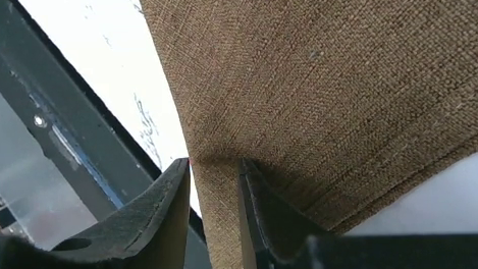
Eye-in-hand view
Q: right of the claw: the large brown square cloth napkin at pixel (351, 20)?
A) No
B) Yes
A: B
